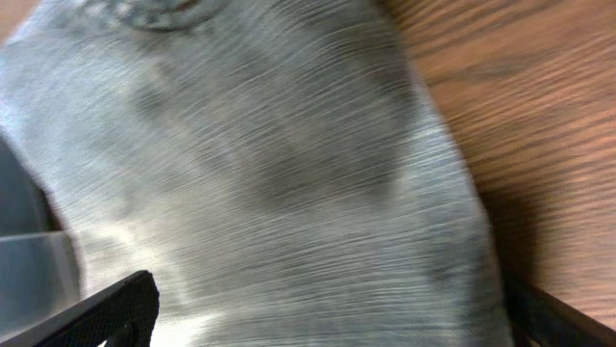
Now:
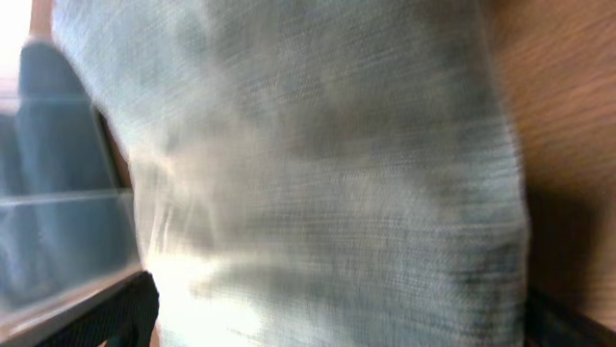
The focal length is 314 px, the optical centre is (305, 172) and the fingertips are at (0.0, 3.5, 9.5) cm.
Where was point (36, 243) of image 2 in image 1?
out of view
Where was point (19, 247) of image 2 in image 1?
out of view
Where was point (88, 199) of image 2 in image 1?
[8, 241]
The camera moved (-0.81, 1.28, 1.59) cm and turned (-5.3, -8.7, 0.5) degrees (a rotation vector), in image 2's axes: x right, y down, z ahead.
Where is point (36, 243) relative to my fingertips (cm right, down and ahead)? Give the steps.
Match in image 1: out of view, so can't triangulate
Depth by eye ≈ 24.6 cm
Right of the camera ≈ -21.4 cm
Down from the camera ≈ 5.6 cm
Offset = (right, down, depth) − fingertips = (-21.4, 5.6, 24.6) − (0.0, 3.5, 9.5) = (-21.4, 2.1, 15.1) cm
Would closing now pinch that exact spot? no
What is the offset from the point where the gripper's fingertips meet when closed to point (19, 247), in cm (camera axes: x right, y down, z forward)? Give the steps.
Match in image 1: out of view, so can't triangulate
Depth by eye ≈ 24.1 cm
Right of the camera ≈ -22.2 cm
Down from the camera ≈ 5.8 cm
Offset = (right, down, depth) − fingertips = (-22.2, 5.8, 24.1) − (0.0, 3.5, 9.5) = (-22.2, 2.3, 14.6) cm
Would closing now pinch that exact spot? no
